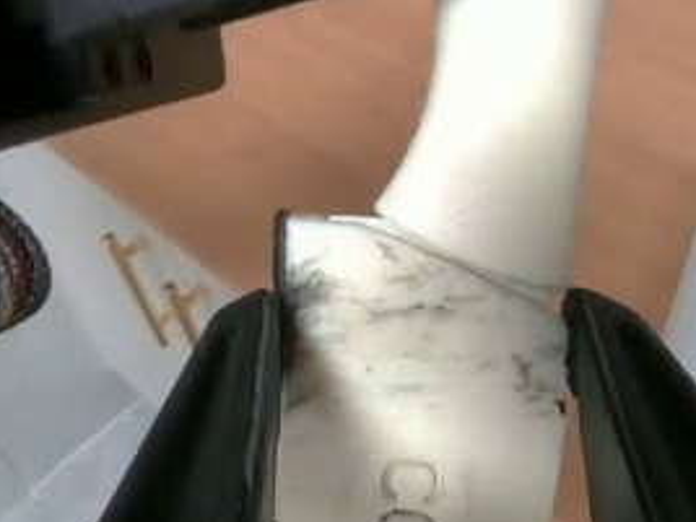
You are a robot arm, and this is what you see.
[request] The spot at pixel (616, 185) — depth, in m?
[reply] 0.565 metres
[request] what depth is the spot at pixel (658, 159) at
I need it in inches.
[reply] 22.7 inches
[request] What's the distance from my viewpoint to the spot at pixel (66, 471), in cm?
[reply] 159.5 centimetres
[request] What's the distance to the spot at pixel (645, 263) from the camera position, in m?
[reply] 0.516 metres
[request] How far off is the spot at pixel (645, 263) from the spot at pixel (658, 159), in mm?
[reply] 97 millimetres
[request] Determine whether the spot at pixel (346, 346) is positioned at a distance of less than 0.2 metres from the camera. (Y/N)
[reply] Y
